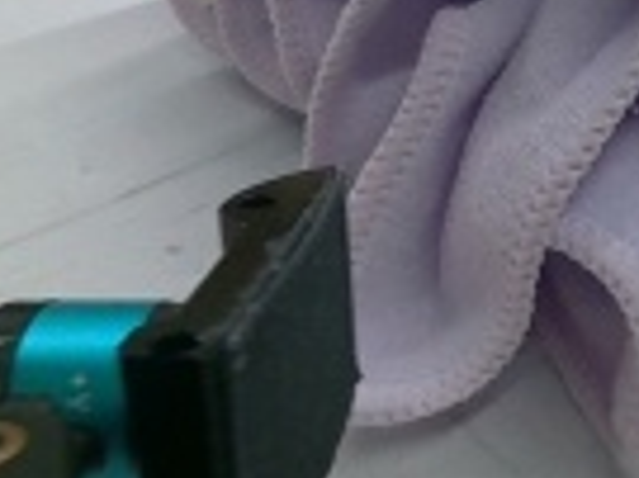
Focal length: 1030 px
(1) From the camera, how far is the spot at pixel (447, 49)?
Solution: 15.4 centimeters
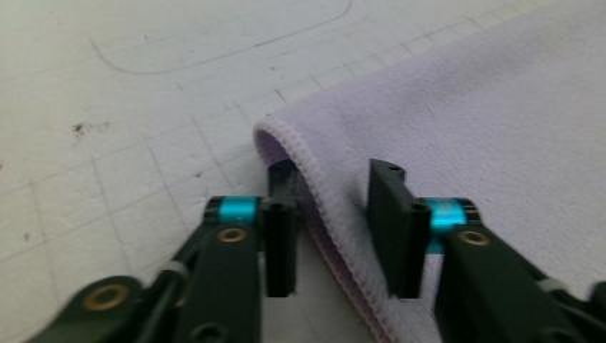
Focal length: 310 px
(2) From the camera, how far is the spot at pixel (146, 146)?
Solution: 12.0 centimeters
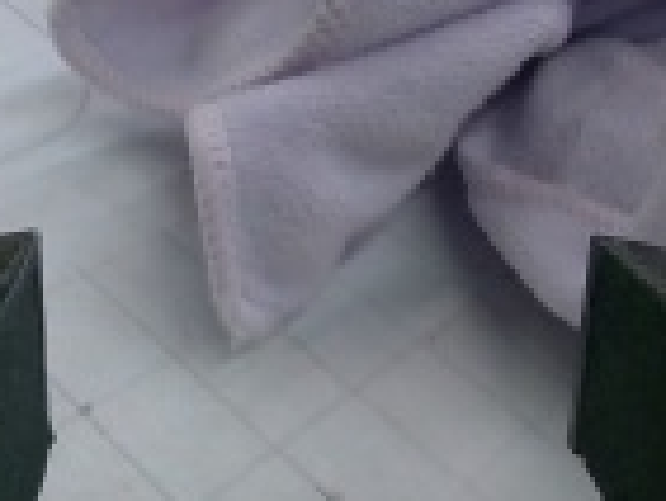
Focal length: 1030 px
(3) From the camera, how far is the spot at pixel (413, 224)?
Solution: 21.5 centimeters
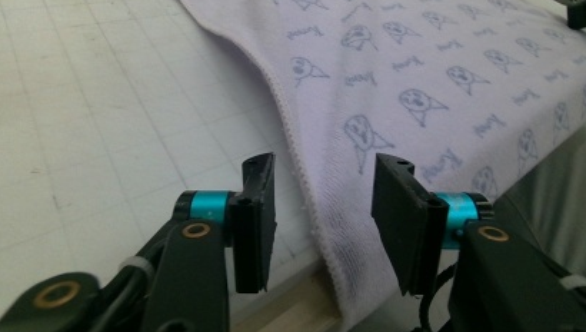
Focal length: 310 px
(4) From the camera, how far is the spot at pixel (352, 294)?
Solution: 9.4 centimeters
